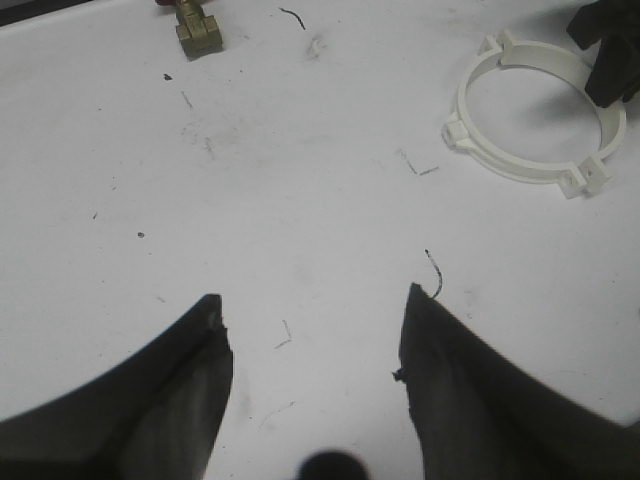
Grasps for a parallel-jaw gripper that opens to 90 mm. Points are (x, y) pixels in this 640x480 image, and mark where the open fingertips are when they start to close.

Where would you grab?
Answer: [[445, 82], [481, 93]]

